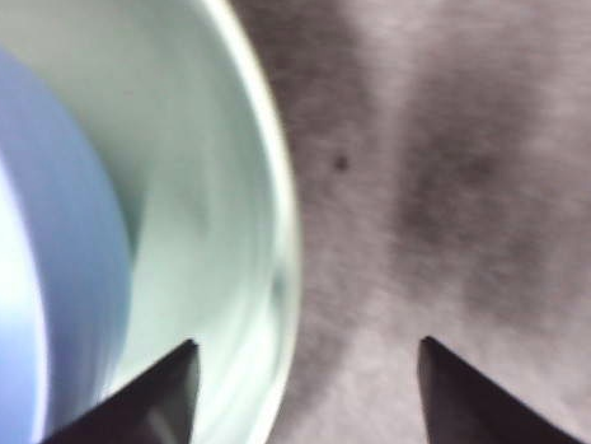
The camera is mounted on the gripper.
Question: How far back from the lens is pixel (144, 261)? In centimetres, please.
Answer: 15.8 cm

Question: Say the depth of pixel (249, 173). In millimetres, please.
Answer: 144 mm

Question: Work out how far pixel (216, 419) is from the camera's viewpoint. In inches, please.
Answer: 6.1 in

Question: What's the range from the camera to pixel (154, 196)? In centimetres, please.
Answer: 15.4 cm

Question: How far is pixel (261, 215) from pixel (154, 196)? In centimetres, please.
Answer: 3.1 cm

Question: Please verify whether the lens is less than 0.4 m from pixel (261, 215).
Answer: yes

